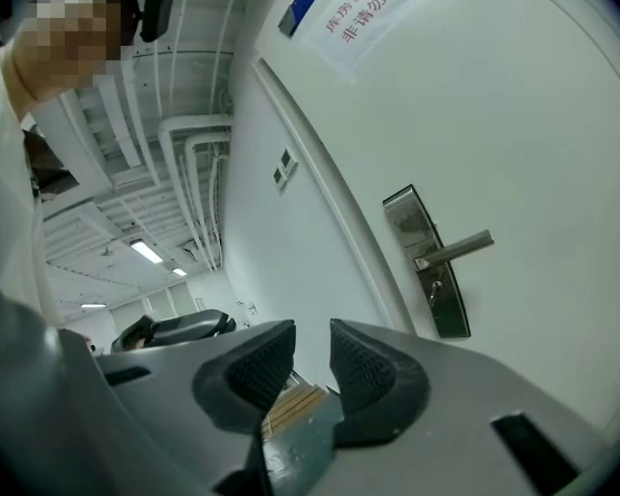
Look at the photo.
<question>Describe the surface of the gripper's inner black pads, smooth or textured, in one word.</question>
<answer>textured</answer>
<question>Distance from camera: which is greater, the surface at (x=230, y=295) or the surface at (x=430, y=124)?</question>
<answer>The farther one is the surface at (x=230, y=295).</answer>
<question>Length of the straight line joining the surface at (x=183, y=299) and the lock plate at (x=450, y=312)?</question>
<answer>568.6 cm or so.</answer>
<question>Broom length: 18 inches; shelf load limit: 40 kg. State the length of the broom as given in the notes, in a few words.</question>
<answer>18 inches</answer>
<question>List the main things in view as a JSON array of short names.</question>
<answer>["door", "door handle", "lock plate", "paper sign", "wall switches", "ceiling pipes", "ceiling lights", "gripper jaws", "person"]</answer>
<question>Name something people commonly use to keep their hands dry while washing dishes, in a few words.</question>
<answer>Rubber gloves</answer>
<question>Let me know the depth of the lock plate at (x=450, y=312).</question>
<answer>I'd say 27.9 cm.</answer>
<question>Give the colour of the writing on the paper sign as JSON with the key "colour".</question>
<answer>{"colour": "red"}</answer>
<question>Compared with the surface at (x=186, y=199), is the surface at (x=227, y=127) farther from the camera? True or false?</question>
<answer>false</answer>
